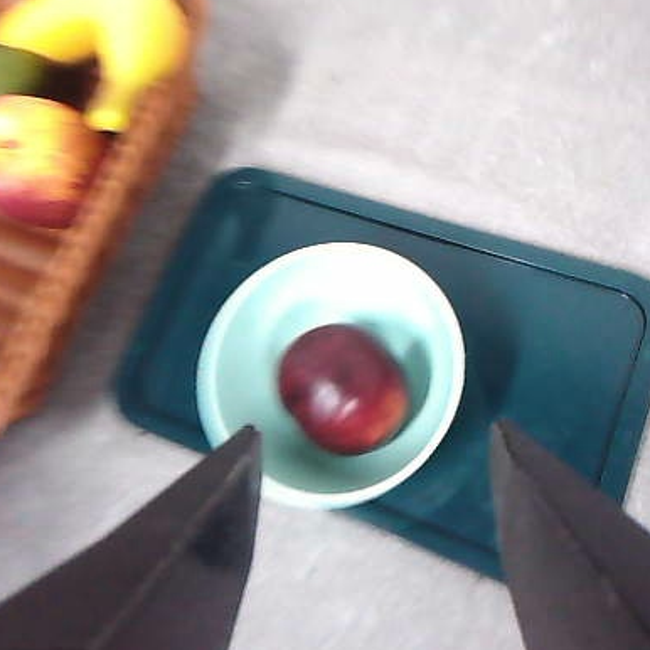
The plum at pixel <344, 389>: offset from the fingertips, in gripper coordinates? Left by 1.3 cm, down by 9.9 cm, forward by 18.7 cm
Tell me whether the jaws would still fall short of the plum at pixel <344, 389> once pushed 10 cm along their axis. Yep
